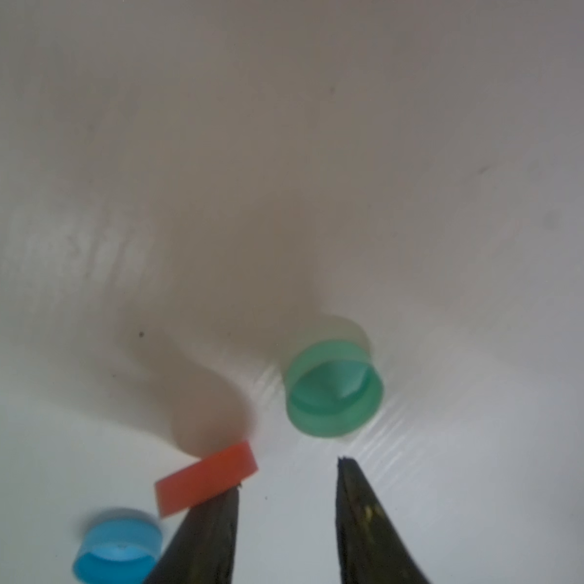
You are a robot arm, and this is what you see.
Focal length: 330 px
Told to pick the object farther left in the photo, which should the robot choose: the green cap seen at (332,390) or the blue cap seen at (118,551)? The blue cap
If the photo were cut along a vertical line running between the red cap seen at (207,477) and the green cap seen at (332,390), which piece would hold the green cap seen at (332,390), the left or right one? Right
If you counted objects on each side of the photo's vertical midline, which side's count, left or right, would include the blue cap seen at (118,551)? Left
